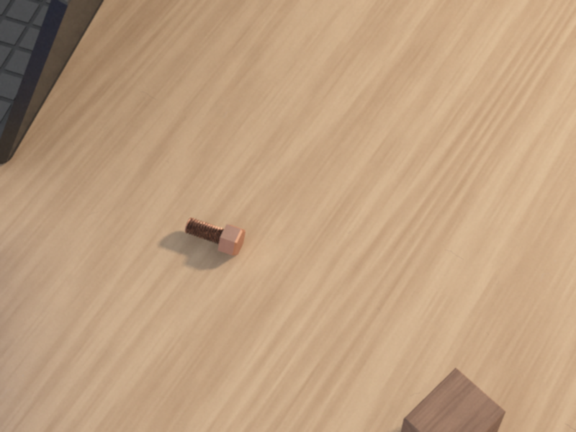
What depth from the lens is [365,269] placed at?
65.6 cm

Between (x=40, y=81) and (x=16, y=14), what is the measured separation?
14.6 cm

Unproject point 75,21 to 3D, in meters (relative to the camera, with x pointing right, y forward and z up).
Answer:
(-0.114, 0.623, 0.104)

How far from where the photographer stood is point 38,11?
73.9 cm

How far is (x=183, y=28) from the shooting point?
2.446 ft

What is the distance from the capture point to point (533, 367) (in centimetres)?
62.5

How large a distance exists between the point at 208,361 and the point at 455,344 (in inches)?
5.31

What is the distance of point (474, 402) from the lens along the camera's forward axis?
1.840 feet

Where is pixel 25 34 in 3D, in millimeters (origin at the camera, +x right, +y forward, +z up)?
(-165, 730, 115)

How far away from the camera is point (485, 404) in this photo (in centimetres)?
56.0

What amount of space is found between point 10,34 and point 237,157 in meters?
0.168

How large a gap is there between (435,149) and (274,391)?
18.1 centimetres

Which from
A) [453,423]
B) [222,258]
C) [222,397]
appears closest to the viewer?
[453,423]

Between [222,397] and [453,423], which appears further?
[222,397]

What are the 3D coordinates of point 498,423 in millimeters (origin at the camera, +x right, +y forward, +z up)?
(103, 568, -102)

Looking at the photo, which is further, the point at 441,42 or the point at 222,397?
the point at 441,42

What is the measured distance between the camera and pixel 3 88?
0.708 metres

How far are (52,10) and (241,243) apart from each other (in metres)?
0.187

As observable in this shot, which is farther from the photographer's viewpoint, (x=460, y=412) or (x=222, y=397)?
(x=222, y=397)

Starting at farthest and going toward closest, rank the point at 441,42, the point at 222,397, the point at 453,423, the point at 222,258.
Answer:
the point at 441,42, the point at 222,258, the point at 222,397, the point at 453,423

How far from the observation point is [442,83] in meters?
0.721

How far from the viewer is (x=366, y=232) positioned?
0.668 m

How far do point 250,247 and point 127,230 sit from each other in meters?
0.073
